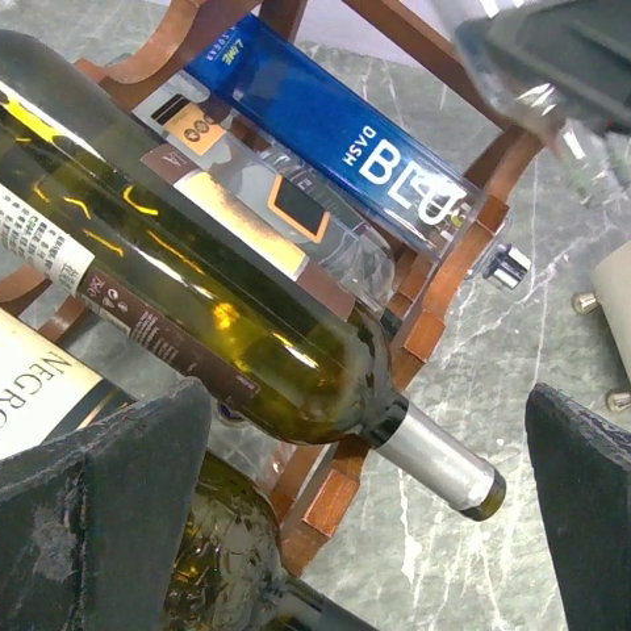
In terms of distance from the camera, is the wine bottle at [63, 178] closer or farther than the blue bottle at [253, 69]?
Closer

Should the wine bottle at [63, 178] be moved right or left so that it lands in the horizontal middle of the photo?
Right

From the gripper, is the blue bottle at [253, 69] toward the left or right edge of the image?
Left

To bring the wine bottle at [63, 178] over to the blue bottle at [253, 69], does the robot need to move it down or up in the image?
Up

